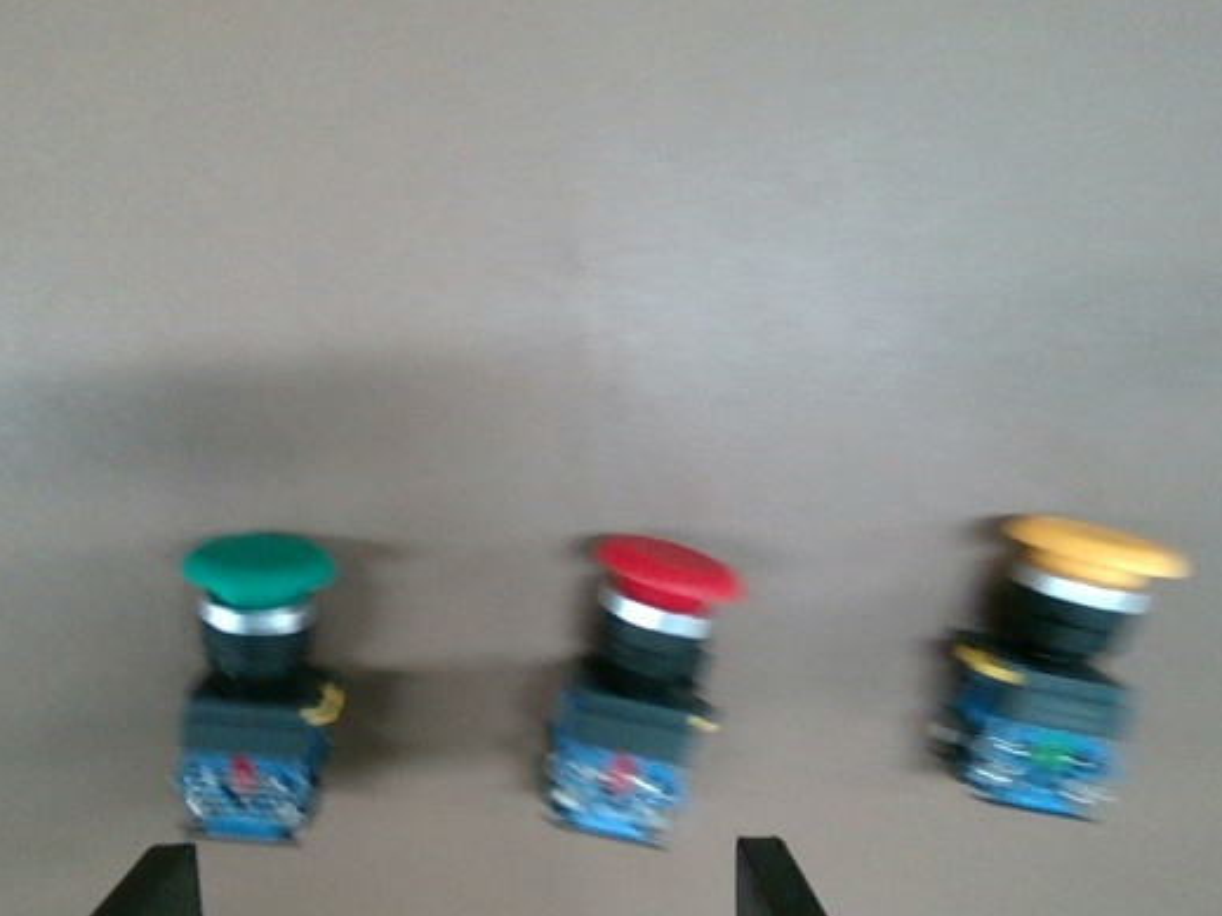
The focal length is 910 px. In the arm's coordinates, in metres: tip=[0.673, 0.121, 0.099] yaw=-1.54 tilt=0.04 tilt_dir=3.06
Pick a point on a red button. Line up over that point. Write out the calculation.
Red button: at (643, 688)
Going straight down, the gripper lands at: (489, 675)
Error right in the picture: about 0.042 m
Error up in the picture: about 0.003 m
Picture right, in the arm's axes = (cos(yaw), sin(yaw)) = (cos(-1.54), sin(-1.54)) = (0.031, -1.000)
Picture up, in the arm's axes = (-sin(yaw), cos(yaw)) = (1.000, 0.031)
Move = error right * picture right + error up * picture up = 0.042 * (0.031, -1.000) + 0.003 * (1.000, 0.031) = (0.004, -0.042) m
New position = tip + move = (0.673, 0.121) + (0.004, -0.042) = (0.677, 0.079) m
Length of the move = sqrt(0.004^2 + (-0.042)^2) = 0.042 m
Lined up before the move (within 0.02 m)? 0.042 >= 0.02, so no
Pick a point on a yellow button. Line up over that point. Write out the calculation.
Yellow button: at (1056, 662)
Going straight down, the gripper lands at: (489, 675)
Error right in the picture: about 0.155 m
Error up in the picture: about 0.006 m
Picture right, in the arm's axes = (cos(yaw), sin(yaw)) = (cos(-1.54), sin(-1.54)) = (0.031, -1.000)
Picture up, in the arm's axes = (-sin(yaw), cos(yaw)) = (1.000, 0.031)
Move = error right * picture right + error up * picture up = 0.155 * (0.031, -1.000) + 0.006 * (1.000, 0.031) = (0.011, -0.155) m
New position = tip + move = (0.673, 0.121) + (0.011, -0.155) = (0.684, -0.034) m
Length of the move = sqrt(0.011^2 + (-0.155)^2) = 0.155 m
Lined up before the move (within 0.02 m)? 0.155 >= 0.02, so no
